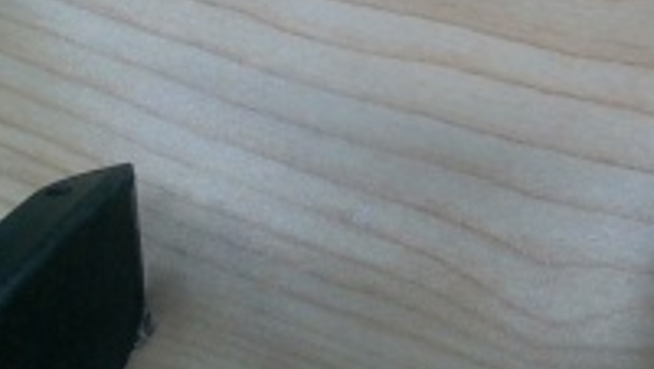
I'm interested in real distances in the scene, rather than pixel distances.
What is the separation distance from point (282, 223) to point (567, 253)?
0.043m

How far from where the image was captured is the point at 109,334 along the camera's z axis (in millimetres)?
82

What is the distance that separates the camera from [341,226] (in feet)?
0.353

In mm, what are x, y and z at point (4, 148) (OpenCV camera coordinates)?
(-52, -6, 116)

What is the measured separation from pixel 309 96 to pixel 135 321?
0.045 metres

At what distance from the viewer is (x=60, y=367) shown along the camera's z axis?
0.071 metres

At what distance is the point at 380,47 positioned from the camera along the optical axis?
0.122m

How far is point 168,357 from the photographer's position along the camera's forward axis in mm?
100

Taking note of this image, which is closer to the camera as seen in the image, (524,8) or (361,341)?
(361,341)

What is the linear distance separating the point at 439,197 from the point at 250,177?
30 millimetres

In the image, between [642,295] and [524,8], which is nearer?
[642,295]

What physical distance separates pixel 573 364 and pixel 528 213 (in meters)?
0.023

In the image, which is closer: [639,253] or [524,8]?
[639,253]

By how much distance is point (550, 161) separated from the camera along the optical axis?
110 millimetres

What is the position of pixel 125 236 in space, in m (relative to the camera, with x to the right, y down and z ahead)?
(-0.024, 0.006, 0.086)

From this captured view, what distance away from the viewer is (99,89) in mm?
121

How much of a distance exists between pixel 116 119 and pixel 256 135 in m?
0.024

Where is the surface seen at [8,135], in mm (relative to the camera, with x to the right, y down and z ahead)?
(-52, -8, 118)

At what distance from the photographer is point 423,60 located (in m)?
0.120

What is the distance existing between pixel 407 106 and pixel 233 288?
0.041m

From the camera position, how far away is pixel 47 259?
70mm
